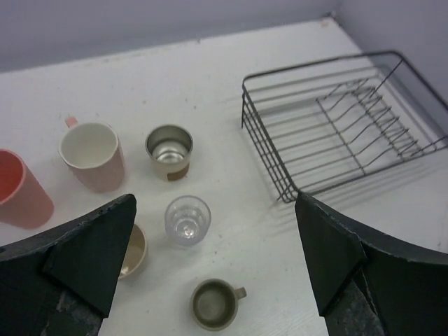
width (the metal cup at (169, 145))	7.4 cm
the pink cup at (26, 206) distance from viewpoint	37.0 cm
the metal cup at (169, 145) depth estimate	49.5 cm
